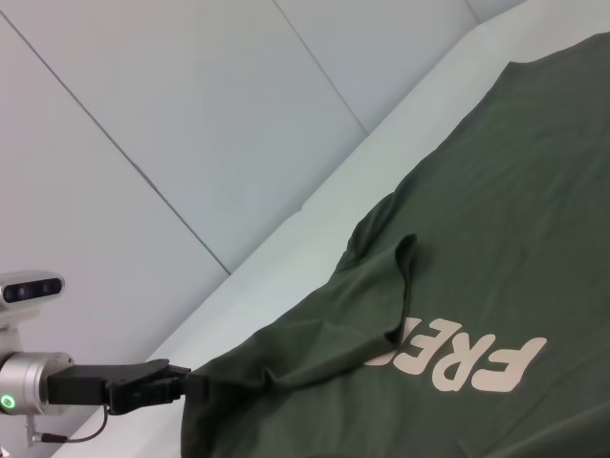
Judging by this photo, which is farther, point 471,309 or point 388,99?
point 388,99

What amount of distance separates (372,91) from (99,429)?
0.77 m

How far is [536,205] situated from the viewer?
1.605 feet

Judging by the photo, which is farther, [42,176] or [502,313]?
[42,176]

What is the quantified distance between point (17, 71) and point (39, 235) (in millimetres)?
234

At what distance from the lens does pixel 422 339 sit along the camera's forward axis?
443 millimetres

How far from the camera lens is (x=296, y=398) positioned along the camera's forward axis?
0.49 m

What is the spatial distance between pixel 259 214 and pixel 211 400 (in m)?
0.52

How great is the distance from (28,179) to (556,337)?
2.422ft

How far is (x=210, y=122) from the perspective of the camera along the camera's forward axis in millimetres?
976

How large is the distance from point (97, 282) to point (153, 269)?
0.284 ft

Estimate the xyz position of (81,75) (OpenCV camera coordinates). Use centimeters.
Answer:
(-33.1, -22.9, 87.3)

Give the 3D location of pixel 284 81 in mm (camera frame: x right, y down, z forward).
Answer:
(-37, -266, 1049)

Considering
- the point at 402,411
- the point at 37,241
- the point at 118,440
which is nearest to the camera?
the point at 402,411

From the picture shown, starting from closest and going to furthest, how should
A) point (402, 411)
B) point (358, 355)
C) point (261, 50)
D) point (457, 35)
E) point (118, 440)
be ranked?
1. point (402, 411)
2. point (358, 355)
3. point (118, 440)
4. point (261, 50)
5. point (457, 35)

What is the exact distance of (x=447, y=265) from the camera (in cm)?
49.8

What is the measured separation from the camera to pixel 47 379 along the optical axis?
50.7 centimetres

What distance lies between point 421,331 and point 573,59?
17.87 inches

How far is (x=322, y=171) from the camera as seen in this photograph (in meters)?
1.09

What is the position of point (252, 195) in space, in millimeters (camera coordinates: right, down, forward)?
(-91, -59, 1016)

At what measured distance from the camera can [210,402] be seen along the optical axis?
53.3 cm

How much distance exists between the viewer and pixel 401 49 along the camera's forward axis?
117.9cm

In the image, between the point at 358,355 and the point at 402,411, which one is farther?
the point at 358,355
